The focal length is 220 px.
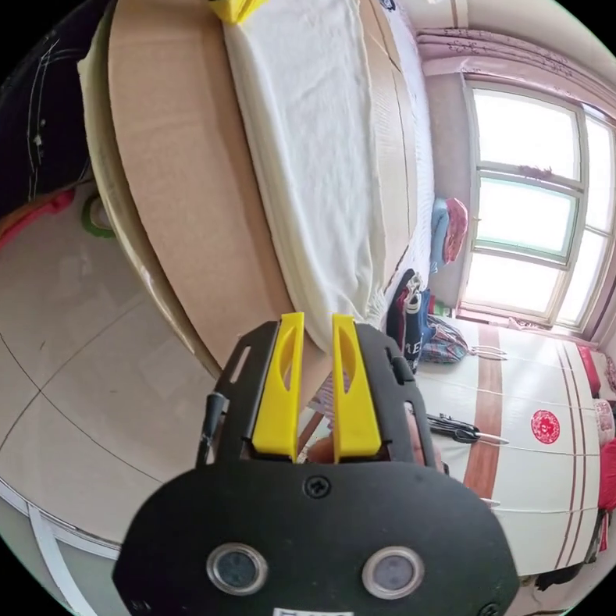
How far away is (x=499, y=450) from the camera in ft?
4.652

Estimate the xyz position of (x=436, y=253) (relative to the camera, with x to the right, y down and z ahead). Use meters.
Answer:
(1.650, -0.727, 2.539)

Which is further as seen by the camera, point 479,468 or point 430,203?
point 430,203

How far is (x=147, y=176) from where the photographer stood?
5.66 inches

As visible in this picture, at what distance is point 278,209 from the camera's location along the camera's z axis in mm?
257

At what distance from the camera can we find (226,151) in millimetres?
199

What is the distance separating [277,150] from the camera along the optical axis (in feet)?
0.737

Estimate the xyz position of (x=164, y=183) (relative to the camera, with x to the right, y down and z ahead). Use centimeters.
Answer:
(-13.0, -11.3, 15.9)

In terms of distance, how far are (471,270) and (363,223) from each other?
4.056 meters

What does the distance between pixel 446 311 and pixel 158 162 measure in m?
4.225

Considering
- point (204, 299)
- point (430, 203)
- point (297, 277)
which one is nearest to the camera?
point (204, 299)

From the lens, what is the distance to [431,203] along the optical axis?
85.35 inches

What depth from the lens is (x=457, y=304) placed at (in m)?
3.505

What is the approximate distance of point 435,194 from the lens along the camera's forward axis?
2.561 m

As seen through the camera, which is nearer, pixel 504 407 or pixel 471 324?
pixel 504 407

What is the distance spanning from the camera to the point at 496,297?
331.9cm

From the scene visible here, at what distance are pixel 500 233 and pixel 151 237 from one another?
14.245 feet

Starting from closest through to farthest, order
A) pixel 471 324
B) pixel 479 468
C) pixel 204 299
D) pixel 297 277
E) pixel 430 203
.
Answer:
pixel 204 299
pixel 297 277
pixel 479 468
pixel 430 203
pixel 471 324

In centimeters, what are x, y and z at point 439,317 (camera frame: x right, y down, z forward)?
(211.1, 13.0, 316.4)

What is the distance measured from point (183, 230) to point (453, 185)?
353.8 cm

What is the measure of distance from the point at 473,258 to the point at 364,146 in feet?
12.970

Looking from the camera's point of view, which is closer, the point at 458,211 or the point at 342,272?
the point at 342,272

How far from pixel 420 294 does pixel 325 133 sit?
0.819 m
